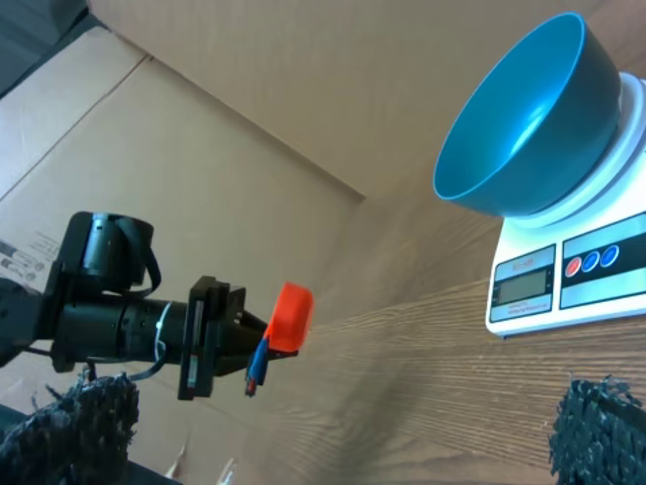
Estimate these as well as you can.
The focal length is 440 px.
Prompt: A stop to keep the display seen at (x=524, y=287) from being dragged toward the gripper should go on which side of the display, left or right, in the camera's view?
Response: left

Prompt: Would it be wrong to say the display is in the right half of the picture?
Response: no

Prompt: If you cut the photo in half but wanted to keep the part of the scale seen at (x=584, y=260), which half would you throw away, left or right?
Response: left

